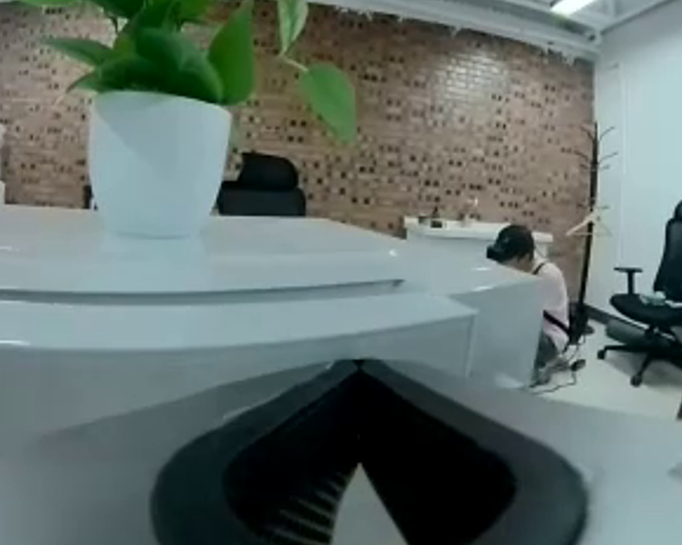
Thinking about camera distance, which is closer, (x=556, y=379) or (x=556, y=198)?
(x=556, y=379)

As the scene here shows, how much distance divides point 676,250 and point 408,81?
2379mm

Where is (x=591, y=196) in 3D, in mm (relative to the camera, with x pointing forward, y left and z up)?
(2533, -2111, 571)

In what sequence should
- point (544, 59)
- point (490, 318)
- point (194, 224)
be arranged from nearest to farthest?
point (490, 318)
point (194, 224)
point (544, 59)

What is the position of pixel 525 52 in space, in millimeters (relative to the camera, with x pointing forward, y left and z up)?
(2521, -1660, 1923)

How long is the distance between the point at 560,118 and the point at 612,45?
87.6 cm

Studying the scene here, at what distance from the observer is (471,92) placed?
255.6 centimetres

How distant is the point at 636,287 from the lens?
2.350 m

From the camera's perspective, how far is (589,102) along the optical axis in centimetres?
267.7

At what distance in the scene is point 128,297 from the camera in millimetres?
137

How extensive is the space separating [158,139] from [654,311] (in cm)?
253.4

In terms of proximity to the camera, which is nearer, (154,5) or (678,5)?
(154,5)

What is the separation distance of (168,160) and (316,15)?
9.342 feet

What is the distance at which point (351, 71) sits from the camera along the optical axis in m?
2.428

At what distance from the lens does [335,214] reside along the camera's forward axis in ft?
8.741

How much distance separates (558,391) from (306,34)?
9.705ft

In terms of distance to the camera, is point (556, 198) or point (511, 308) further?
point (556, 198)

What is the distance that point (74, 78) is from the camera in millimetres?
2189

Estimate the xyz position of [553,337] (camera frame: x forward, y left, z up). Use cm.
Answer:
(179.7, -115.9, -39.7)

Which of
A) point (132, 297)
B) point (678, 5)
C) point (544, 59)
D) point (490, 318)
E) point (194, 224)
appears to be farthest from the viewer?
point (544, 59)

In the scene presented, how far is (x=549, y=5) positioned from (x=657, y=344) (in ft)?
8.637

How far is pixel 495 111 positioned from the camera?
261.1cm

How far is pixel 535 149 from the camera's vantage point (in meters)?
2.719
